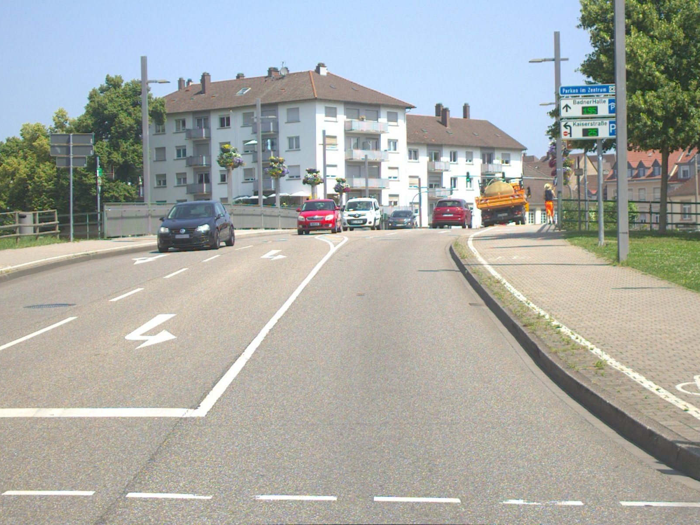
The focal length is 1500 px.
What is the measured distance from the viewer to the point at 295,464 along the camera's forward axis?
395 inches

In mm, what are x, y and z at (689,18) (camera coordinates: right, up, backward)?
(9438, 6734, -41550)

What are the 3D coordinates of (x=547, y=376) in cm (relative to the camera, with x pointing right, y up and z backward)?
(201, -116, -1525)

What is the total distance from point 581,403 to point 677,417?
6.30ft

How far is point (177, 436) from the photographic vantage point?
11.0 meters

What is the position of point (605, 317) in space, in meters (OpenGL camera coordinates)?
(3.41, -0.73, -19.99)

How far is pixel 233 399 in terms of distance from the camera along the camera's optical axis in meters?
13.2

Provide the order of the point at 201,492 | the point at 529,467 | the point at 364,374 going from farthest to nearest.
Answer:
the point at 364,374
the point at 529,467
the point at 201,492

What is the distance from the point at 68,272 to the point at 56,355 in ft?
57.3

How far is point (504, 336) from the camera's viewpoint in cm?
1937

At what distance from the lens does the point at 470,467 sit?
990 centimetres

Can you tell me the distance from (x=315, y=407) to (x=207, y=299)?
1234cm

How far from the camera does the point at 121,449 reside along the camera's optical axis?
412 inches

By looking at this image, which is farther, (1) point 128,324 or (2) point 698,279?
(2) point 698,279

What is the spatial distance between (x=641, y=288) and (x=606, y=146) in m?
20.9

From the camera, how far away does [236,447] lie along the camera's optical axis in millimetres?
10541

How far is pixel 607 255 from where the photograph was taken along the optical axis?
109ft

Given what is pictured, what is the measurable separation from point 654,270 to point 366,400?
636 inches

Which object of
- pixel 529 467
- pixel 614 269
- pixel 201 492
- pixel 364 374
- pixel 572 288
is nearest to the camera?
pixel 201 492

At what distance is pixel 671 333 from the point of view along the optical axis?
17.5 metres

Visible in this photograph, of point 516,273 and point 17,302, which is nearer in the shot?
point 17,302

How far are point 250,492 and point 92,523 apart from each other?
47.5 inches

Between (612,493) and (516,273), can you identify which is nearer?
(612,493)
